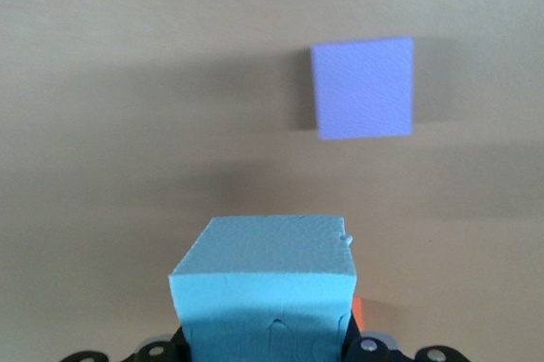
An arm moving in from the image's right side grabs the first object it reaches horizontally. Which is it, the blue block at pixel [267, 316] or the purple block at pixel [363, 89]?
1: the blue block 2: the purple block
2

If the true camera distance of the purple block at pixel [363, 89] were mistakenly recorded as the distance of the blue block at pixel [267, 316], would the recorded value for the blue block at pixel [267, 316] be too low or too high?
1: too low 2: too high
2

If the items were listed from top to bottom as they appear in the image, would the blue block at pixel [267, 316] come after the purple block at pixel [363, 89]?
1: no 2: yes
2

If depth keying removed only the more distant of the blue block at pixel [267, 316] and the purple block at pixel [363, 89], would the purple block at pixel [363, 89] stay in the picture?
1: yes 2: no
2

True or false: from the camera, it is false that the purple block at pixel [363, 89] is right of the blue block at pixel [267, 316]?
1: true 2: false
2

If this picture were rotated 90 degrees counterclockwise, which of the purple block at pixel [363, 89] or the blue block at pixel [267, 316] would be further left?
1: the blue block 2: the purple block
2

